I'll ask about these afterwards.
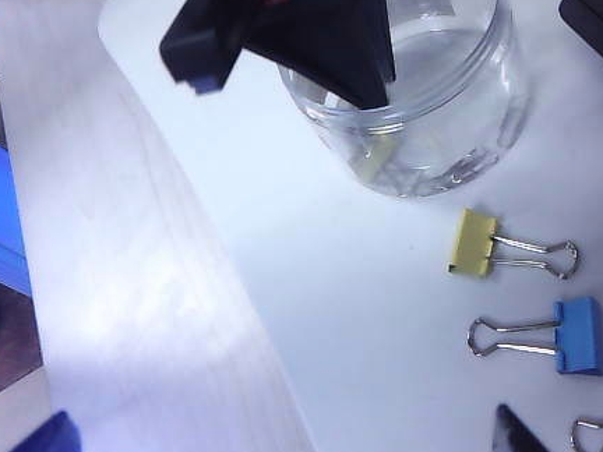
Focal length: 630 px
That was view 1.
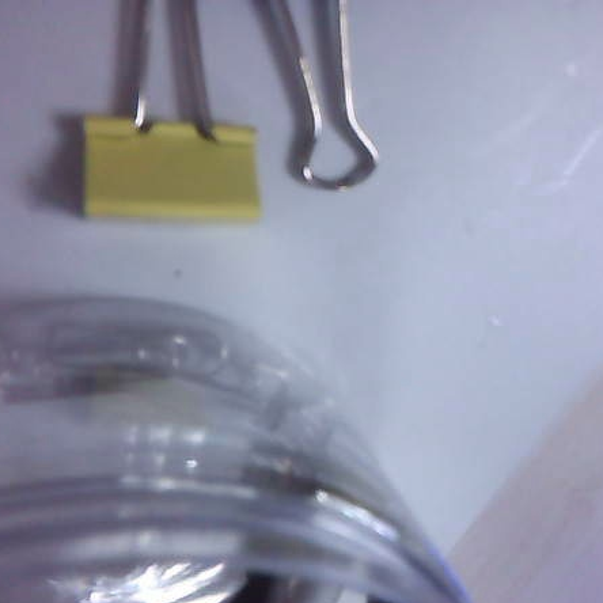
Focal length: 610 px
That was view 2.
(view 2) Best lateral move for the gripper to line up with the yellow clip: left.
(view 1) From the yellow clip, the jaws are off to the left as seen in the photo.
